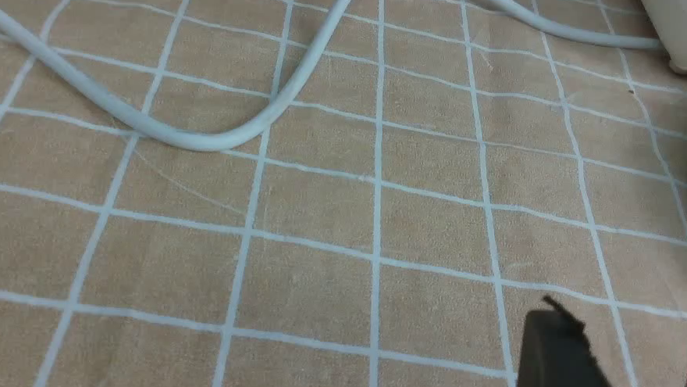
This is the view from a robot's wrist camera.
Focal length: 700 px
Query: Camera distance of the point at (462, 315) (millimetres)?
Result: 243 millimetres.
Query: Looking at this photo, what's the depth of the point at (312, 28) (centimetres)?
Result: 33.3 centimetres.
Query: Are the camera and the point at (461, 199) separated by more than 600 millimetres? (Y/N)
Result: N.
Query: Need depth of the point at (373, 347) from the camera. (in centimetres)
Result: 22.4 centimetres.
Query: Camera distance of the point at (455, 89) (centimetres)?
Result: 33.3 centimetres.
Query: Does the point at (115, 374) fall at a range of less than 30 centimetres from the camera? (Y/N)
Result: Y.
